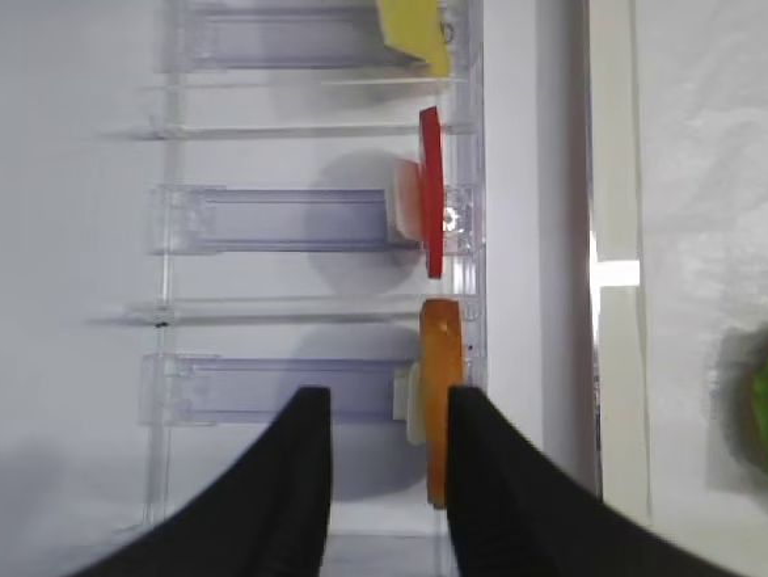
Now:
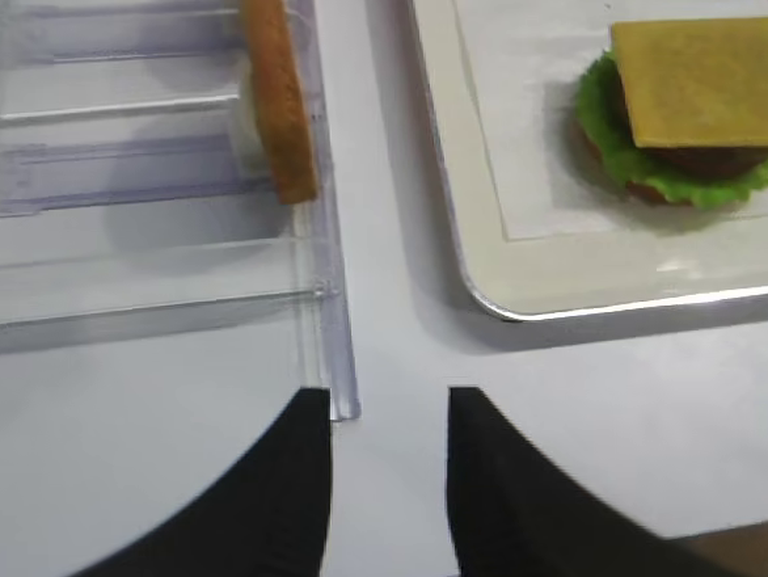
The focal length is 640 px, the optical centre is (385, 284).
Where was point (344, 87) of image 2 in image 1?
[506, 309]
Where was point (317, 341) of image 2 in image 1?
out of view
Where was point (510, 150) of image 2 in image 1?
[671, 410]
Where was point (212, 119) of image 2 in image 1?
[372, 336]
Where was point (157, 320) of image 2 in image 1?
hidden
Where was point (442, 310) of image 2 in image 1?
out of view
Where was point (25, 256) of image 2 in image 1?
[204, 470]
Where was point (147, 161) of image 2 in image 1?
[310, 380]
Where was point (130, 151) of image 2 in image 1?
[294, 366]
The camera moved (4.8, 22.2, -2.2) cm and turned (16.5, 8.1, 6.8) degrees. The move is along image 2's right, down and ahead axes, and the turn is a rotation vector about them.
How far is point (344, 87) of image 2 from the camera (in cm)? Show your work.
Match in image 1: (506, 309)
Lens distortion: small
Corrected for the turn = (506, 309) rotated by (-16.5, -8.1, -6.8) degrees = (431, 489)
Shift in y = 489 − 87 = 402 px
Pixels from centre = 489 − 284 = 205 px
Depth = (focal length × move down − pixels from centre × move ahead) / shift = (640 × 22.2 − 205 × (-2.2)) / 402 = (14208 − (-451)) / 402 = 14659 / 402 = 36.5 cm
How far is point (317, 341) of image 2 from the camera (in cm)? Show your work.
Match in image 1: out of view, so can't triangulate
Estimated depth ≈ 30.4 cm
